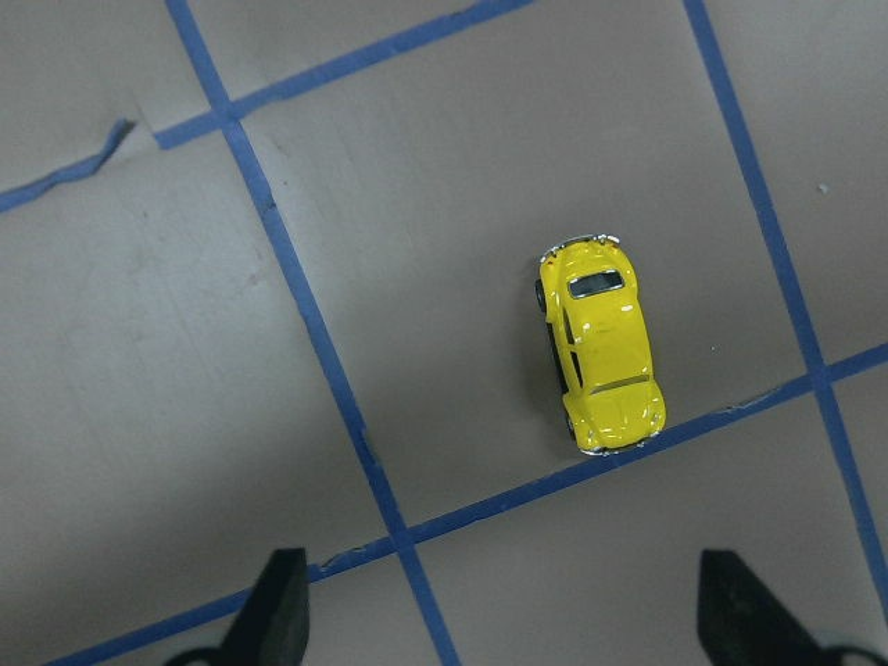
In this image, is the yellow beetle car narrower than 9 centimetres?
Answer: Yes.
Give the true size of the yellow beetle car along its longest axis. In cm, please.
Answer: ~10.2 centimetres.
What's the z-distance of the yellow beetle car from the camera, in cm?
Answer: ~29.4 centimetres.
